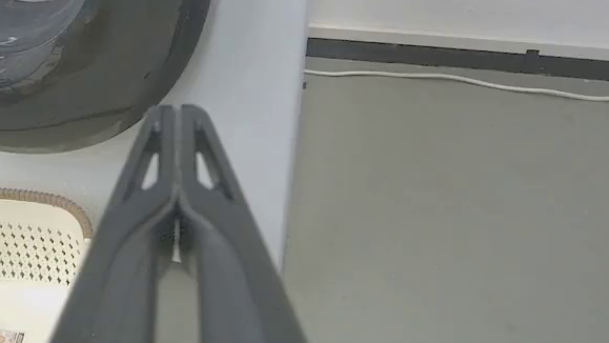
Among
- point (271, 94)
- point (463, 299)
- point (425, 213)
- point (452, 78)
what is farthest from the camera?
point (452, 78)

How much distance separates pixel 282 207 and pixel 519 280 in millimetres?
342

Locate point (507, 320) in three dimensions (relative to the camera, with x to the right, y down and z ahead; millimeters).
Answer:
(224, 166, 697)

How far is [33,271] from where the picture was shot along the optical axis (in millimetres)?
608

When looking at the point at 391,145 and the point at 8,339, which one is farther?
the point at 391,145

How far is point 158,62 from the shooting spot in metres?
0.372

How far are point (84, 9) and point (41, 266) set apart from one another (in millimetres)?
373

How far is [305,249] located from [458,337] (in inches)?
7.67

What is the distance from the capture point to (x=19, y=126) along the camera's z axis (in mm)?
448

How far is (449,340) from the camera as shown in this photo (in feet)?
2.203

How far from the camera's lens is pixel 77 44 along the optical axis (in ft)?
1.259

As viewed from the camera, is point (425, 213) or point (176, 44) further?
point (425, 213)

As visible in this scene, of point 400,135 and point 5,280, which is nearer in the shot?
point 5,280

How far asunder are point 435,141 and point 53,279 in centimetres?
62.2

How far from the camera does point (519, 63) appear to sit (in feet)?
3.366

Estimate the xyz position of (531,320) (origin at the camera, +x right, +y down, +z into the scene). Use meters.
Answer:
(0.251, 0.166, 0.701)

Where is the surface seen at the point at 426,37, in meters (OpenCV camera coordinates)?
(0.218, -0.247, 1.003)

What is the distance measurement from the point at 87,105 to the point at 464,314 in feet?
1.660

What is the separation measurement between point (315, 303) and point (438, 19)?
571 mm

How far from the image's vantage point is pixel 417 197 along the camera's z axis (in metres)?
0.821

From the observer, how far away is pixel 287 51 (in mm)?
421

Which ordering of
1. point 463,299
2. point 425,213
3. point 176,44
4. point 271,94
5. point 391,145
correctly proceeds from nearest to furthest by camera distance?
1. point 176,44
2. point 271,94
3. point 463,299
4. point 425,213
5. point 391,145

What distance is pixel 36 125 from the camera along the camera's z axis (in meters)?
0.443
